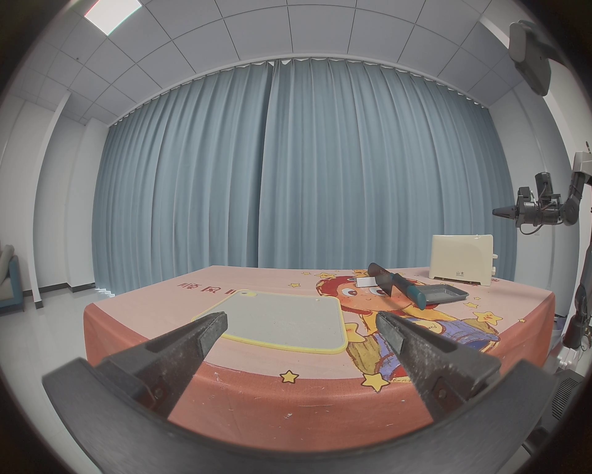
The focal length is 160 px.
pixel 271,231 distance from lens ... 118.7 cm
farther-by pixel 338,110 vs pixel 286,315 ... 88.5 cm
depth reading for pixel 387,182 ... 110.1 cm
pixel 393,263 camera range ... 111.9 cm
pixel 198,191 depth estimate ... 125.4 cm
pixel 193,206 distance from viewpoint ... 124.6 cm
